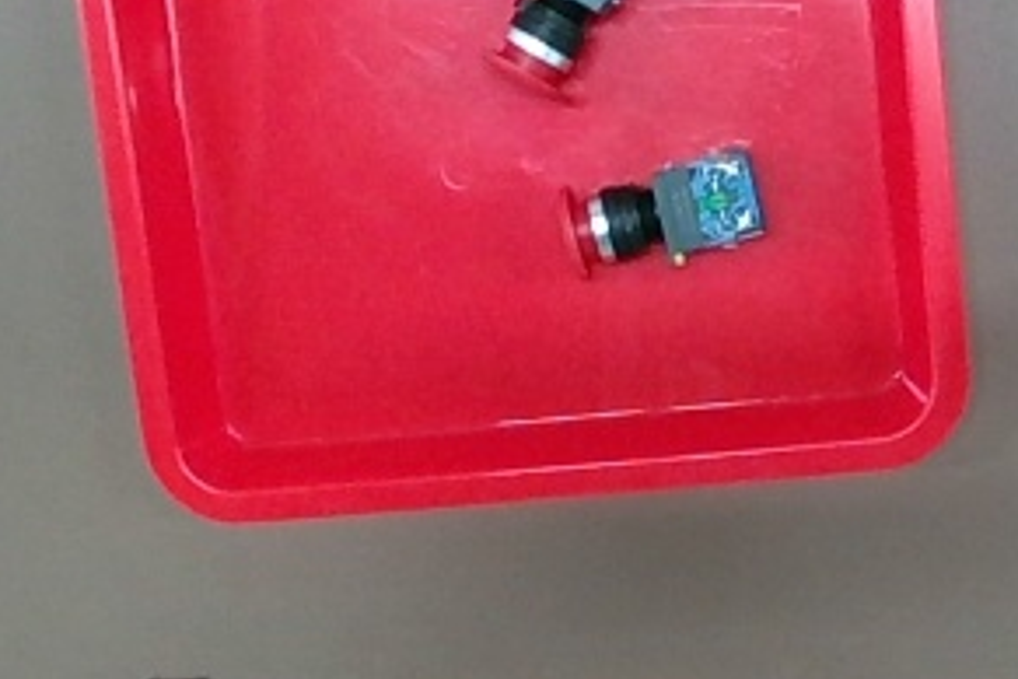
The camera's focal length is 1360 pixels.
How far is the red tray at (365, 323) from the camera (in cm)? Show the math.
Actual size ≈ 32.7 cm
Edge pixels: (110, 203), (945, 117)
Size in the image = √((945 - 110)² + (203 - 117)²) = 839 px
Depth = focal length × actual size / size in the image = 1360 × 32.7 / 839 = 53.0 cm
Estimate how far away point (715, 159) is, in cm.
52.1
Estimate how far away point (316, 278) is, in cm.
55.9
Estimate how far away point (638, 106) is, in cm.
54.7
